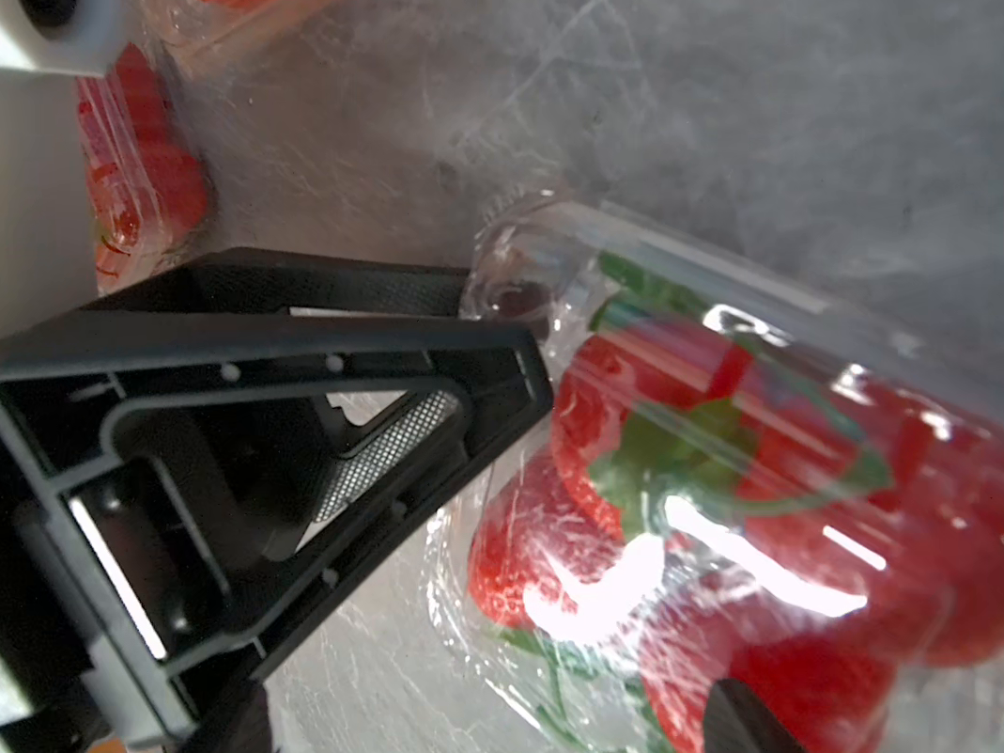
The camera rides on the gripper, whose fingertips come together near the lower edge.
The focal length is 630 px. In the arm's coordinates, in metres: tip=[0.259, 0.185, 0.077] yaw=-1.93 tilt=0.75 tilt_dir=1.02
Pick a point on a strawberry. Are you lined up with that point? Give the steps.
Strawberry: at (717, 632)
Where the gripper would land if lowered vertically: (606, 605)
Gap right in the picture ≈ 0.020 m
Gap up in the picture ≈ 0.004 m
Picture right, in the arm's axes = (cos(yaw), sin(yaw)) = (cos(-1.93), sin(-1.93)) = (-0.352, -0.936)
Picture up, in the arm's axes = (-sin(yaw), cos(yaw)) = (0.936, -0.352)
Move = gap right × picture right + gap up × picture up = 0.020 × (-0.352, -0.936) + 0.004 × (0.936, -0.352) = (-0.003, -0.020) m
Target = tip + move = (0.259, 0.185) + (-0.003, -0.020) = (0.256, 0.165) m
Distance to move = √((-0.003)² + (-0.020)²) = 0.02022 m
Lined up (within 0.02 m)? 0.02022 ≥ 0.02, so no
